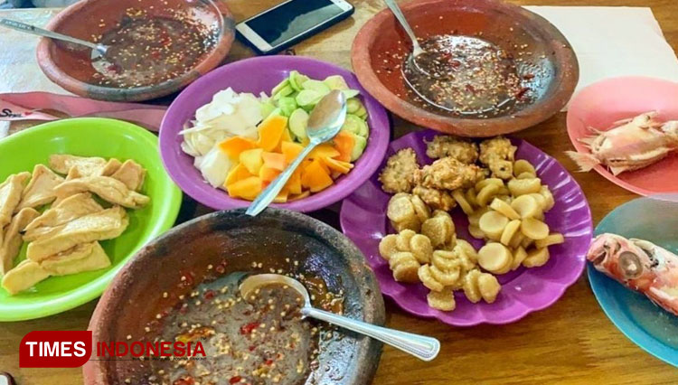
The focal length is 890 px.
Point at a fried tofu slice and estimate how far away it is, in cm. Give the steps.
Position in the image: (80, 233)
Opposite edges: (26, 253), (127, 215)
Size in pixels = √((127 − 26)² + (253 − 215)²) = 108 px
Actual size ≈ 10.9 cm
Distance from the camera = focal length × actual size ÷ size in pixels = 890 × 10.9 ÷ 108 = 89.8 cm
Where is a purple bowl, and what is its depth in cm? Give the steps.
Position in the image: (515, 282)
Opposite edges: (343, 231), (586, 251)
Size in pixels = √((586 − 343)² + (251 − 231)²) = 244 px
Actual size ≈ 24.6 cm
Distance from the camera = focal length × actual size ÷ size in pixels = 890 × 24.6 ÷ 244 = 89.7 cm
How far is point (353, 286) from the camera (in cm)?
83.1
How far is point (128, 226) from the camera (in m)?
0.96
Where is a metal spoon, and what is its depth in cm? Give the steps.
Position in the image: (357, 326)
Opposite edges: (247, 277), (437, 355)
Size in pixels = √((437 − 247)² + (355 − 277)²) = 205 px
Actual size ≈ 18.0 cm
Distance from the camera = focal length × actual size ÷ size in pixels = 890 × 18.0 ÷ 205 = 78.1 cm
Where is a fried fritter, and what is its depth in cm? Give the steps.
Position in the image: (448, 174)
Opposite edges: (415, 175), (484, 173)
Size in pixels = √((484 − 415)² + (175 − 173)²) = 69 px
Actual size ≈ 7.1 cm
Distance from the camera = focal length × actual size ÷ size in pixels = 890 × 7.1 ÷ 69 = 91.6 cm
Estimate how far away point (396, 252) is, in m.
0.89
